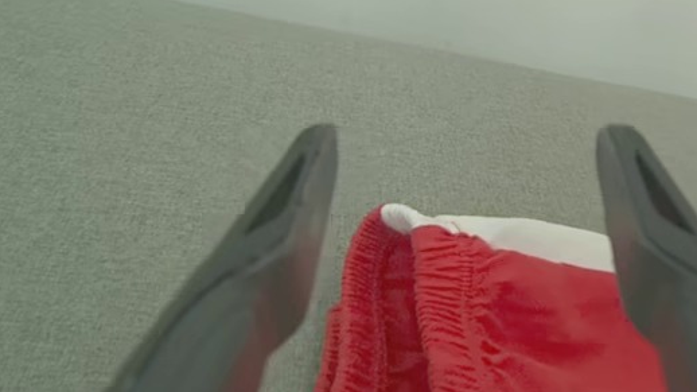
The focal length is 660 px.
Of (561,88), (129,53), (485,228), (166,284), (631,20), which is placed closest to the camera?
(485,228)

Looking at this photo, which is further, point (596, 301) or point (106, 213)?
point (106, 213)

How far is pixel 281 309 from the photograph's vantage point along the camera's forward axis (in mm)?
88

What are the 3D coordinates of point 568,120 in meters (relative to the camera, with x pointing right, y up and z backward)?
(0.132, 0.044, -0.383)

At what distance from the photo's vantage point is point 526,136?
0.355 meters

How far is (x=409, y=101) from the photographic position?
1.190 ft

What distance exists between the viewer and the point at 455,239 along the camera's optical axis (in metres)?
0.203

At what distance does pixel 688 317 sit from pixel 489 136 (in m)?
0.282

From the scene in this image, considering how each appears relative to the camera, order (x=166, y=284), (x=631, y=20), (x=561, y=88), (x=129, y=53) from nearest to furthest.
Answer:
(x=166, y=284) → (x=129, y=53) → (x=561, y=88) → (x=631, y=20)

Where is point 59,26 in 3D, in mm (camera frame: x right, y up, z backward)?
(-154, 91, -366)

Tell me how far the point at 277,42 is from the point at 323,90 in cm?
6.0

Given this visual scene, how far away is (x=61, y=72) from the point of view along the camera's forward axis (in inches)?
12.96

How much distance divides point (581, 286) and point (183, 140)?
0.588ft

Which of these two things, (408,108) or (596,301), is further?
(408,108)

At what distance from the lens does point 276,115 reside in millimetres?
329

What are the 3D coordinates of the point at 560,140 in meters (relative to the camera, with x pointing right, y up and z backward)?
(0.119, 0.030, -0.360)

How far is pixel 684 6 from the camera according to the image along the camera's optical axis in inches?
22.92

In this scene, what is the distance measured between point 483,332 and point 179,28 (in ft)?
0.890

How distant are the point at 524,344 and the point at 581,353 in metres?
0.025

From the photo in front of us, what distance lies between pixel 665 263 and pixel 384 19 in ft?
1.800

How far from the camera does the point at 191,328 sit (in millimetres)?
78

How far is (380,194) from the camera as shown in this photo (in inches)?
11.63

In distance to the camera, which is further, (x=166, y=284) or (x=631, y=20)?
(x=631, y=20)
